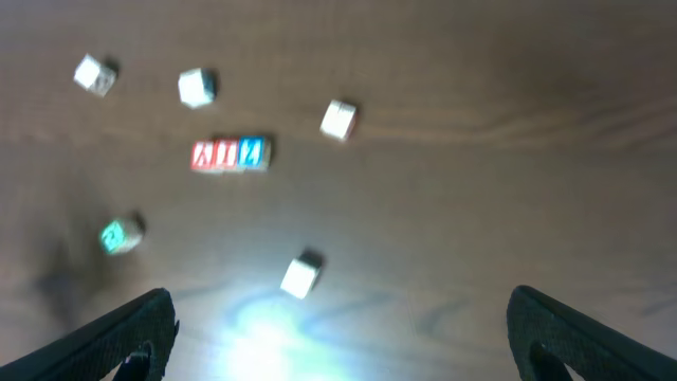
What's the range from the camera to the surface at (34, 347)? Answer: It's 0.461 m away.
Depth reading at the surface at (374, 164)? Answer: Roughly 0.416 m from the viewpoint.
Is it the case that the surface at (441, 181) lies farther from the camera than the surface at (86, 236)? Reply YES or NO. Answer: NO
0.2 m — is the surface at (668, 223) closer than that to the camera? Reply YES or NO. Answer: NO
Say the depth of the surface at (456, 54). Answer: It's roughly 0.414 m from the lens.
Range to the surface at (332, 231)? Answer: Its depth is about 0.415 m.
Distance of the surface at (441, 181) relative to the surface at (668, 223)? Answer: Straight line: 0.236 m.
